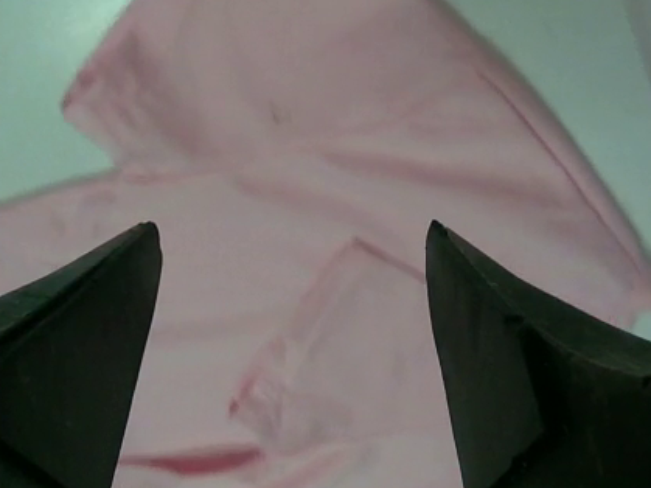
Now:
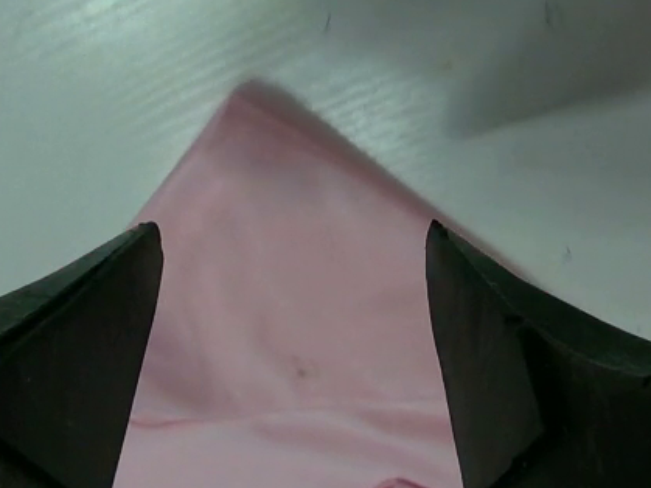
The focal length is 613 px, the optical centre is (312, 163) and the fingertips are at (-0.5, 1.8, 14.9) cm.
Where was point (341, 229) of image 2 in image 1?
out of view
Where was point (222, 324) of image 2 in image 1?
[214, 73]
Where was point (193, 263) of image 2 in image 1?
[194, 12]
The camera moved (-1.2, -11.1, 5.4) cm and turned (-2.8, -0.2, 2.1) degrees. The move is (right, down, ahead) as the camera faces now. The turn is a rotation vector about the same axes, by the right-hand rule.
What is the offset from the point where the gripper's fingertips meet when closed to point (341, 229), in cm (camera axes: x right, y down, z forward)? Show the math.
Same point in image 1: out of view, so can't triangulate
Depth by eye ≈ 18.8 cm
Right of the camera = (x - centre x) · depth / focal length = (341 - 312) · 18.8 / 613 = 0.9 cm
Down from the camera = (y - centre y) · depth / focal length = (229 - 163) · 18.8 / 613 = 2.0 cm
From the fingertips = (right, down, depth) - fingertips = (0.9, 2.0, 18.8) - (-0.5, 1.8, 14.9) = (1.4, 0.2, 3.9) cm
Would closing now pinch that exact spot? no
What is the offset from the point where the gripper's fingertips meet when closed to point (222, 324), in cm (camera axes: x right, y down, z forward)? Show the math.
Same point in image 1: (214, 73)
Lens distortion: small
Corrected for the turn = (214, 73) rotated by (2.8, 0.2, -2.1) degrees = (212, 46)
Shift in y = 46 - 324 = -278 px
Pixels from centre = 46 - 163 = -117 px
Depth = (focal length · move down - pixels from centre · move ahead) / shift = (613 · (-11.1) - (-117) · 5.4) / (-278) = (-6804.3 - (-631.8)) / (-278) = -6172.5 / (-278) = 22.2 cm
Right of the camera = (x - centre x) · depth / focal length = (222 - 312) · 22.2 / 613 = -3.3 cm
Down from the camera = (y - centre y) · depth / focal length = (324 - 163) · 22.2 / 613 = 5.8 cm
From the fingertips = (right, down, depth) - fingertips = (-3.3, 5.8, 22.2) - (-0.5, 1.8, 14.9) = (-2.8, 4.0, 7.3) cm
Would closing now pinch that exact spot? no
